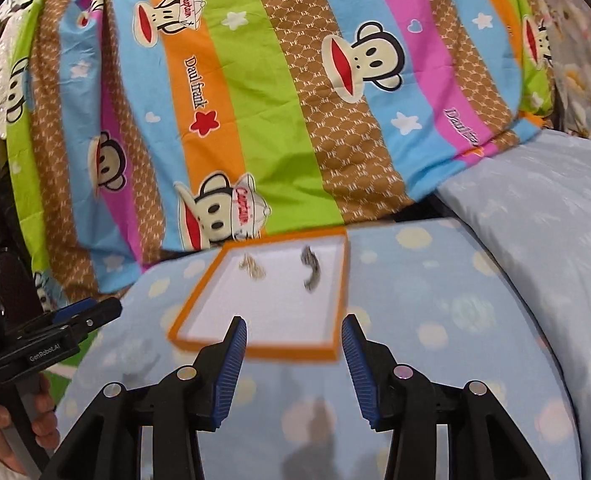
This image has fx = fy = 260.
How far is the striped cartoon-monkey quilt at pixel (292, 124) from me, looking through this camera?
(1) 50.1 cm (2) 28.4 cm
1
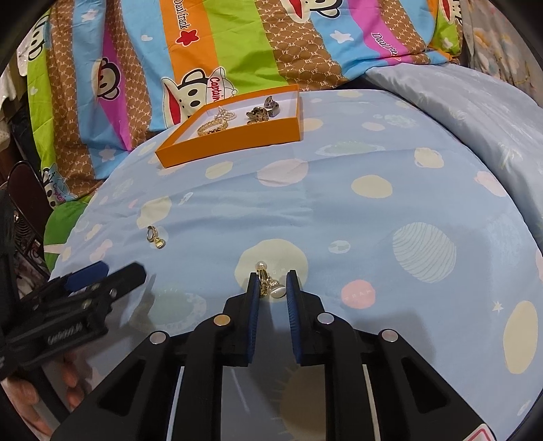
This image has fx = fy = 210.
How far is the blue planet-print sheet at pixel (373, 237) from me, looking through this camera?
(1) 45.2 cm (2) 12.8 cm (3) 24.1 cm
2
